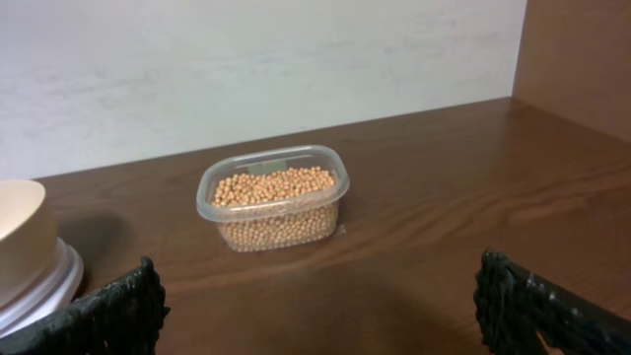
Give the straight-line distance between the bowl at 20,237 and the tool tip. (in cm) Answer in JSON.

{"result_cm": 29.7}

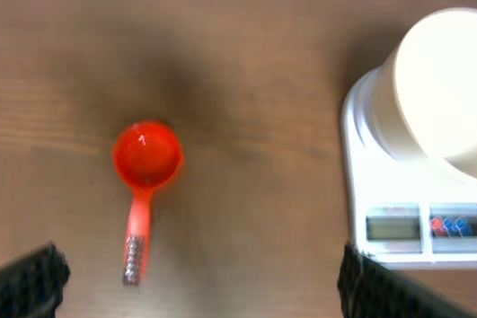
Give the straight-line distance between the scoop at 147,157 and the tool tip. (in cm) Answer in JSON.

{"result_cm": 22.2}

